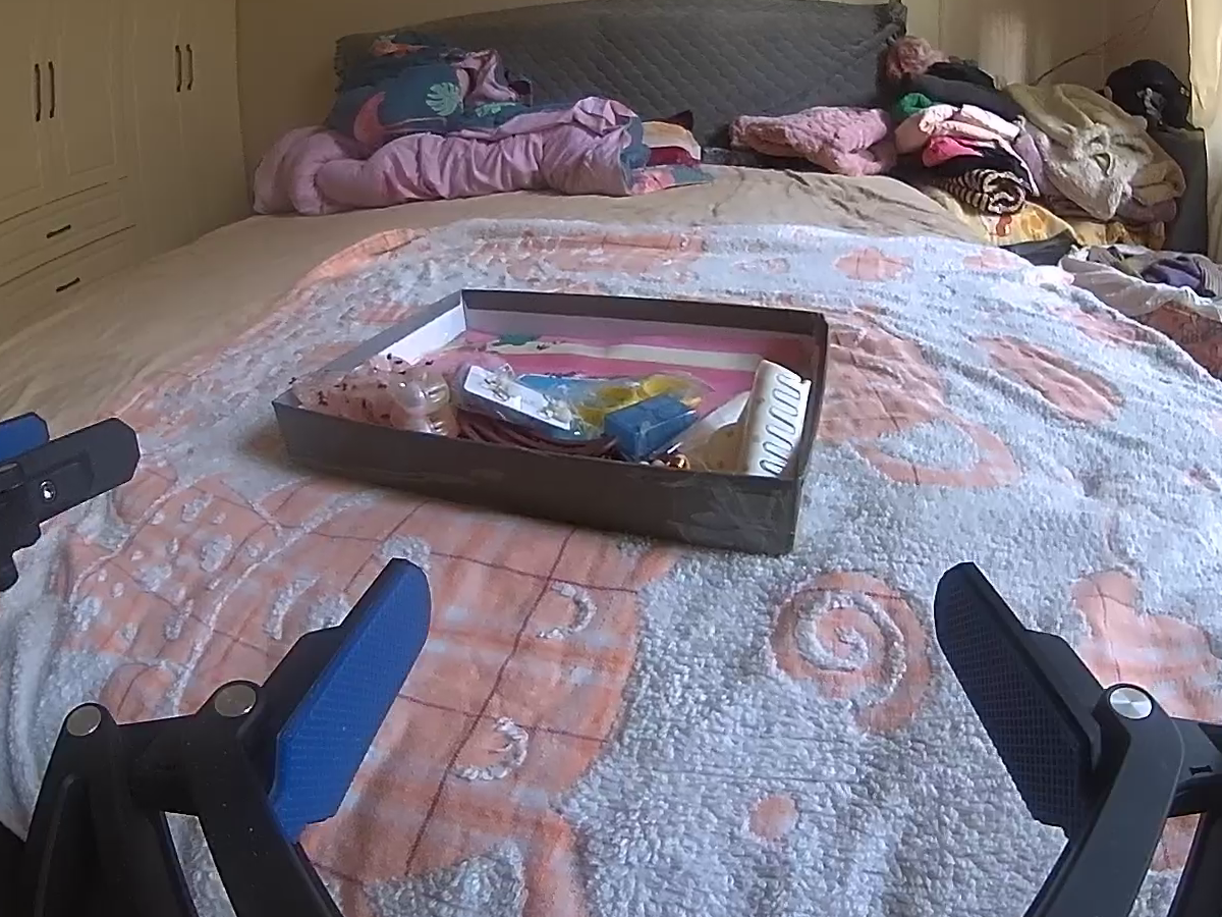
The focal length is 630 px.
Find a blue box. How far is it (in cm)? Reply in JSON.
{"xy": [651, 424], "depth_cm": 31.4}
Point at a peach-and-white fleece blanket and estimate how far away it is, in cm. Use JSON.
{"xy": [892, 746], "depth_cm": 17.4}
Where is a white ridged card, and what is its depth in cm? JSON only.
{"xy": [778, 424], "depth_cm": 28.1}
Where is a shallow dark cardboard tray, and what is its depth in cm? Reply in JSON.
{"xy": [545, 485], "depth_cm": 27.4}
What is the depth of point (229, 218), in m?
2.305
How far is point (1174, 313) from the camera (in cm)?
99.2
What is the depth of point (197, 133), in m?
1.973
